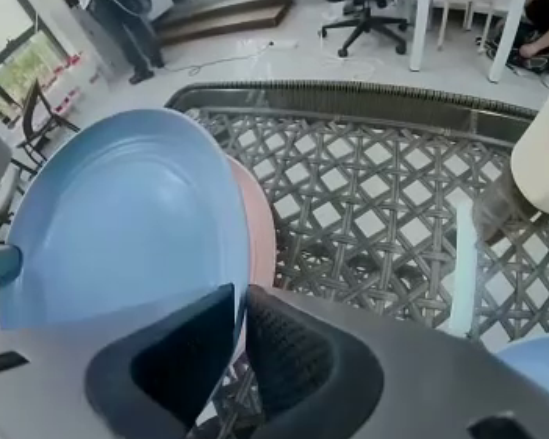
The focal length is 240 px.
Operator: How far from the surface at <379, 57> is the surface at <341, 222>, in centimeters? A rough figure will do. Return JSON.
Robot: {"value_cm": 154}
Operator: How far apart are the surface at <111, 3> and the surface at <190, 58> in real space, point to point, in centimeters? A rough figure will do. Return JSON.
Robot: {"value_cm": 96}
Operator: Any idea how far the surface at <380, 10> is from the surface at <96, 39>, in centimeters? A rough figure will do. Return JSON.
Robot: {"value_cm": 273}
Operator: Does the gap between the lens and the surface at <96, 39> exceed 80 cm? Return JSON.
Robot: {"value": true}
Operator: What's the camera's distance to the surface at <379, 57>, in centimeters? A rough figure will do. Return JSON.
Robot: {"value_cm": 122}
